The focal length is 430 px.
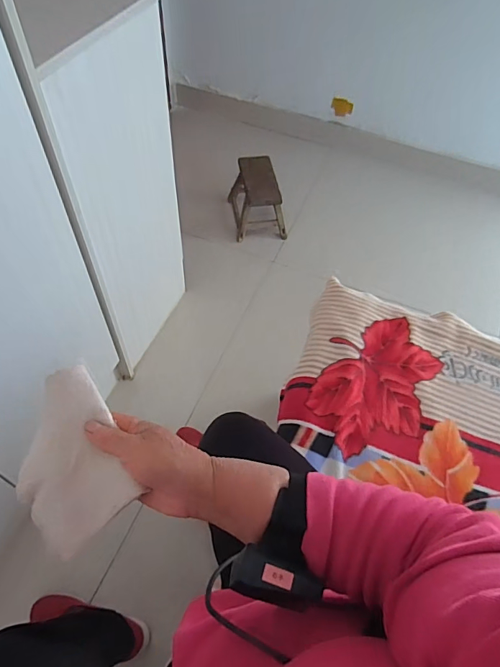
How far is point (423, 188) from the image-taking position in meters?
1.997

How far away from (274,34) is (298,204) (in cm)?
71.8

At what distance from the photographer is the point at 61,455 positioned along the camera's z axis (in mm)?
395

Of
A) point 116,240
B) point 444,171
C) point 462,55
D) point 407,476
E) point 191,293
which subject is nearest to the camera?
point 407,476

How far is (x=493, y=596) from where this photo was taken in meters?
0.199

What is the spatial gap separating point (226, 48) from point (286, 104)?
339 millimetres

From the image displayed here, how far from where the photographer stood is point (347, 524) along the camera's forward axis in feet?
1.066

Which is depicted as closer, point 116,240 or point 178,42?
point 116,240

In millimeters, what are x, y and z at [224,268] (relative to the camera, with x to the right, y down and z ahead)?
(-85, -216, 1470)

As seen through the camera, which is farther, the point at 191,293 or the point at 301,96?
the point at 301,96

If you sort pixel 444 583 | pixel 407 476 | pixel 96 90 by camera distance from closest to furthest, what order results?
pixel 444 583 < pixel 407 476 < pixel 96 90

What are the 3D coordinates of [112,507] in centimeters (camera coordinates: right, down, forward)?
(-12.3, 15.7, 37.4)

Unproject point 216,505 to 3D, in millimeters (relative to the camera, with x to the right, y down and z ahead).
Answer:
(-28, 146, 352)

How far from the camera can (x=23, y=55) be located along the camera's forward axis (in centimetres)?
58.5

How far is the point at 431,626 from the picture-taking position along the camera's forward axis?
22.0 centimetres

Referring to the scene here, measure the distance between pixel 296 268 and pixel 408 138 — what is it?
850 mm

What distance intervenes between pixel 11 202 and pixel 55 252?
0.133 meters

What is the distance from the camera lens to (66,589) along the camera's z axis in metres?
0.904

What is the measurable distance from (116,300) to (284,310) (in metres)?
0.635

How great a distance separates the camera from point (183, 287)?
144.6cm

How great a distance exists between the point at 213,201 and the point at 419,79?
0.944 m

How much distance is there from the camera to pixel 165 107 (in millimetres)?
955

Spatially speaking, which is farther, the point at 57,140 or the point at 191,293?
the point at 191,293
